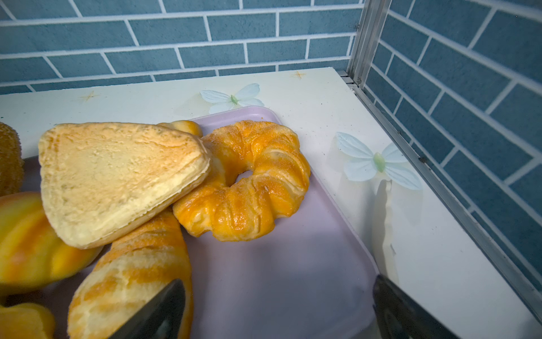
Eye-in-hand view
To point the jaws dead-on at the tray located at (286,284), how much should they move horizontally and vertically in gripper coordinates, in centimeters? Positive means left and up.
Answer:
[-1.0, -5.3]
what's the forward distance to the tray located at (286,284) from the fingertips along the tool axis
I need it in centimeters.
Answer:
3.9
